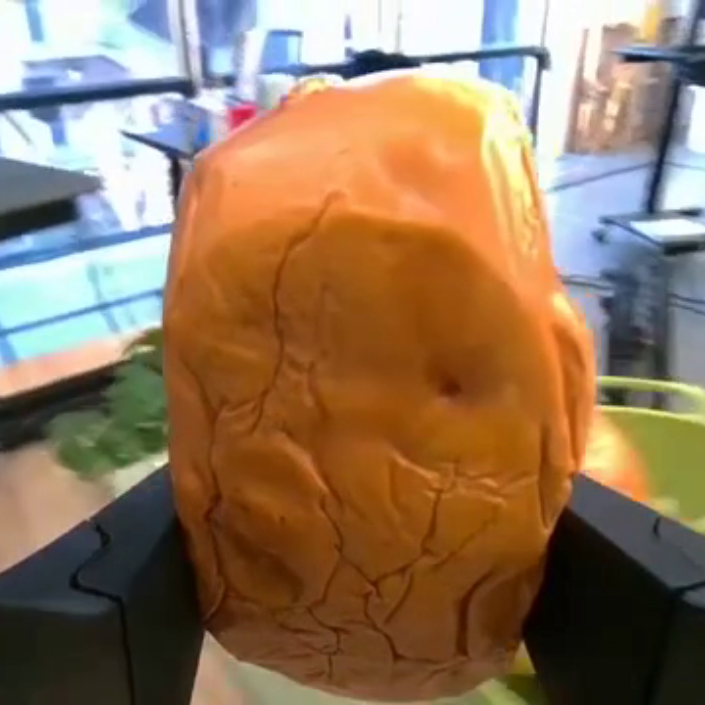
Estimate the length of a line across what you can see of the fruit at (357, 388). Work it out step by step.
Real span ≈ 5.0 cm
Endpoints: (167, 395), (592, 381)
Apparent span = √((592 − 167)² + (395 − 381)²) = 425 px
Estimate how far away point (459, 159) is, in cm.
6.8
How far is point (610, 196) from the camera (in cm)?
416.7
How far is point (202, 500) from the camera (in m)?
0.076
